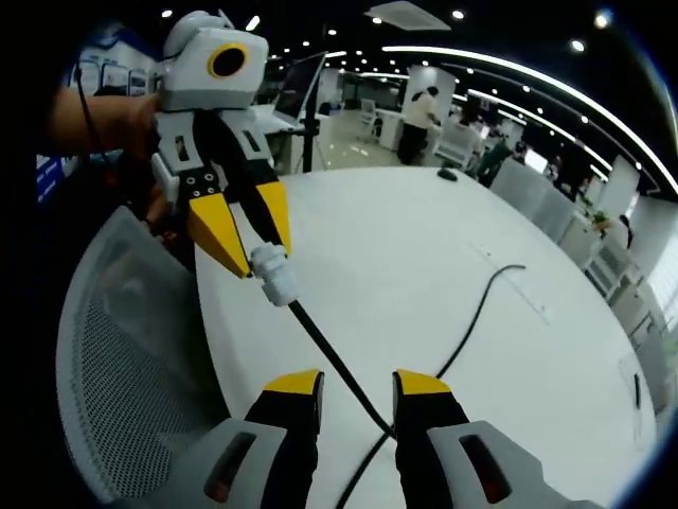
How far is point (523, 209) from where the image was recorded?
82.3cm

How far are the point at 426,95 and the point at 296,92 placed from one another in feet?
10.106

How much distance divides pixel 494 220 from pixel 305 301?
0.709 meters

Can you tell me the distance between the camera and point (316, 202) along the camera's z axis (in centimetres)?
52.6

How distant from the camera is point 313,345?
0.884 ft

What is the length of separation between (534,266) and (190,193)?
76.7cm

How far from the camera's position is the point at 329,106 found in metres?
4.419

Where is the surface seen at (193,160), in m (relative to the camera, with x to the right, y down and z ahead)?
(-0.093, -0.062, 0.100)

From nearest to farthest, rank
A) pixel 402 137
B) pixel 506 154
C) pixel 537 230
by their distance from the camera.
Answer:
pixel 537 230, pixel 506 154, pixel 402 137

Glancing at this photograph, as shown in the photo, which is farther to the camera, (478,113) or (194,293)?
(478,113)

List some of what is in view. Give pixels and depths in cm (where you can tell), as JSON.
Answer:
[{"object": "mesh chair", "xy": [117, 349]}, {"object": "cable", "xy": [327, 349]}, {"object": "gland", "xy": [274, 273], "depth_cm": 11.3}]

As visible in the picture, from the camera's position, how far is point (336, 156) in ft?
10.482

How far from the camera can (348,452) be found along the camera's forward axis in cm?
17.7

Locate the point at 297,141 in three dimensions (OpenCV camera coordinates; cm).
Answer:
(-48.4, -113.9, 183.2)

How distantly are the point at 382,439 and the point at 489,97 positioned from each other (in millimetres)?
6952

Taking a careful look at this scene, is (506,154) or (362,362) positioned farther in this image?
(506,154)

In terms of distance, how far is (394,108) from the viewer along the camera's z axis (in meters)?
4.627

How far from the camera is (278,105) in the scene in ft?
2.172
